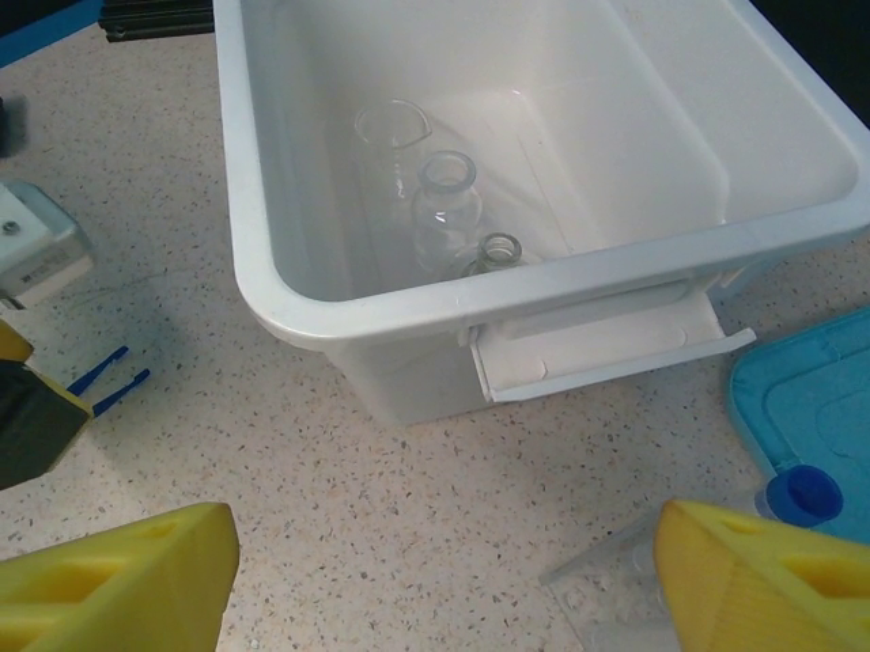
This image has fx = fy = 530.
Consider the thin blue plastic tweezers at pixel x=83, y=383. Is the white bin at pixel x=659, y=146 to its right or its left in the image? right
To get to the thin blue plastic tweezers at pixel x=83, y=383, does the white bin at pixel x=659, y=146 need to travel up or down in the frame? down
Will moving the gripper forward by 50 cm undershoot the white bin at pixel x=659, y=146 at the fingertips? (yes/no) no
